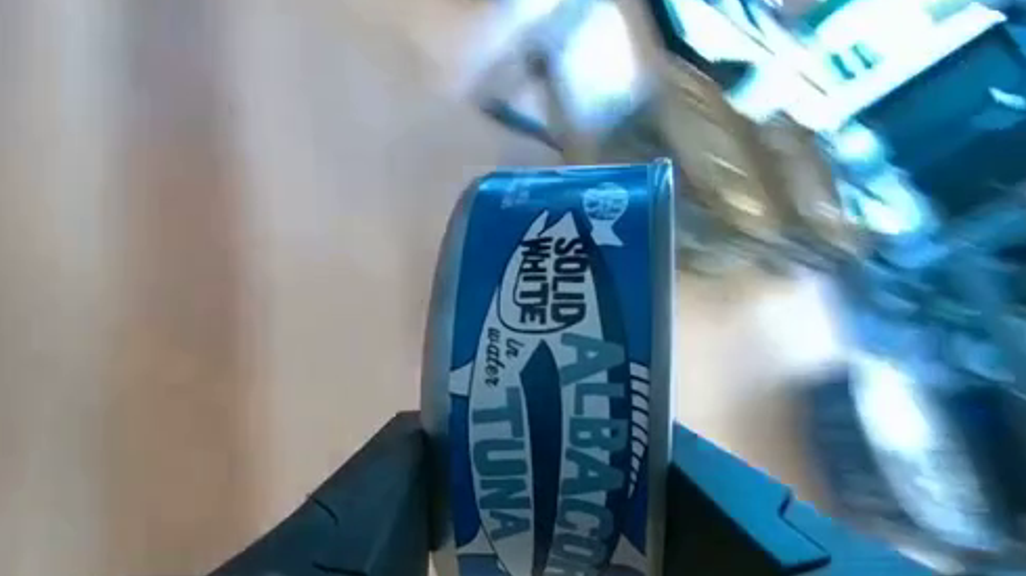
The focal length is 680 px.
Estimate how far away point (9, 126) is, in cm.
17.8
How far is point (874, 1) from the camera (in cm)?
315.0
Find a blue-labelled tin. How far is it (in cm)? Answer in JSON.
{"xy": [549, 334], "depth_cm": 8.9}
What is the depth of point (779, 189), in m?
0.305
